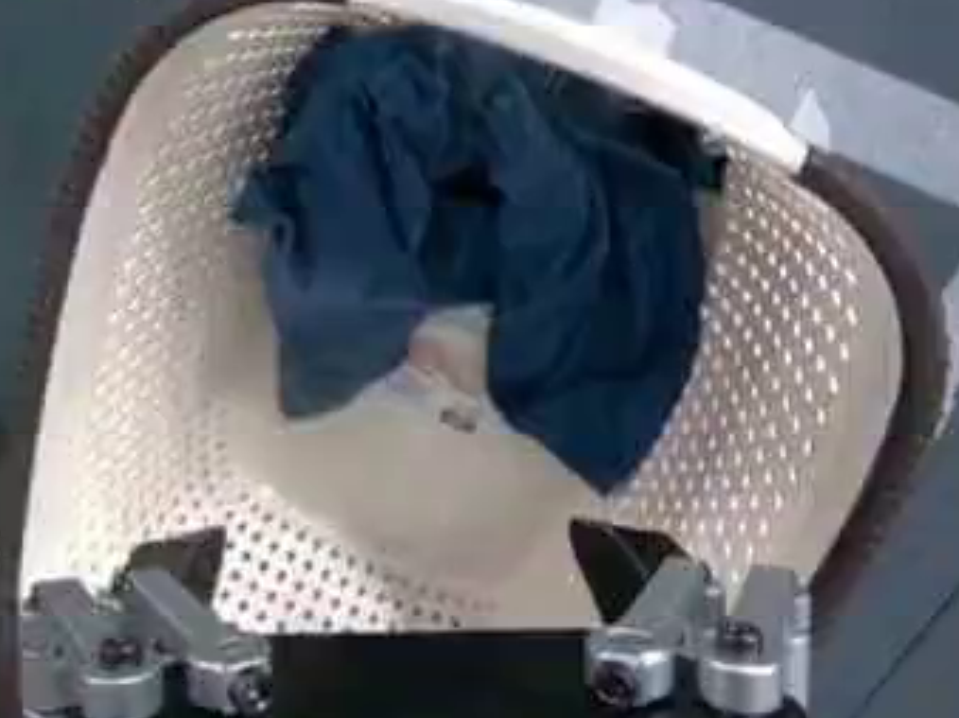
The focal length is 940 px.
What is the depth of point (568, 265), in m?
0.428
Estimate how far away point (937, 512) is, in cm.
49.6
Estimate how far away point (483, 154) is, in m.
0.387
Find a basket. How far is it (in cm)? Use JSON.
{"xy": [168, 307], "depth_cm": 41.1}
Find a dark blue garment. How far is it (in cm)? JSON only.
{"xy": [492, 225], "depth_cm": 42.9}
